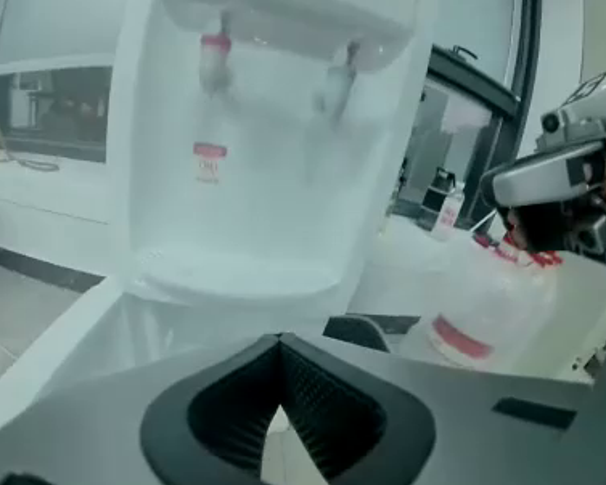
Input: Need depth of the spot at pixel (317,257) from the camera.
A. 295 millimetres B. 619 millimetres
Output: A
Input: Please tell me the depth of the spot at pixel (370,331) as seen from the camera.
A. 1030 millimetres B. 621 millimetres
Output: B
Input: I'd like the distance from the camera to the spot at pixel (473,196).
A. 1132 millimetres B. 1889 millimetres C. 406 millimetres D. 678 millimetres
Output: A
